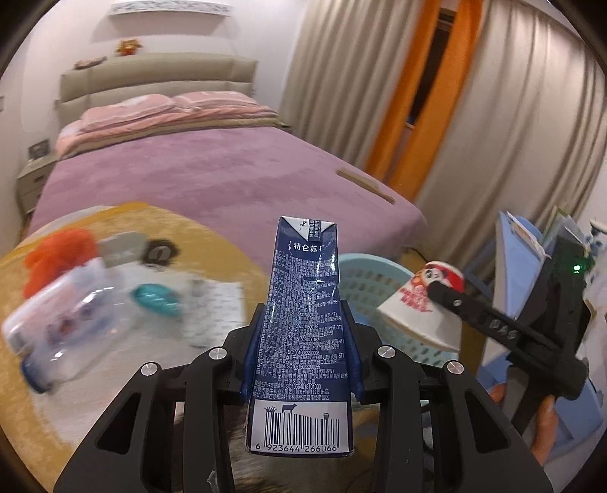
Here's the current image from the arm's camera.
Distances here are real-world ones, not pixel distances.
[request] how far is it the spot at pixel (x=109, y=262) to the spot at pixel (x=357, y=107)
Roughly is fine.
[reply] 2.07 m
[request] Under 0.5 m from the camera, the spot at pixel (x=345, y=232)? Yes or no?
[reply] No
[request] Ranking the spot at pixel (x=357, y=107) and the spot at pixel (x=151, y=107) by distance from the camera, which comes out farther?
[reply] The spot at pixel (x=357, y=107)
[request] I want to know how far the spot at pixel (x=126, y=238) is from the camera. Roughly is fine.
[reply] 0.25 m
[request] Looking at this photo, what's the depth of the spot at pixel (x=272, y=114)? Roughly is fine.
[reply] 1.71 m
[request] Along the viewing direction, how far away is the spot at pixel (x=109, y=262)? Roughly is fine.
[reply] 0.22 m
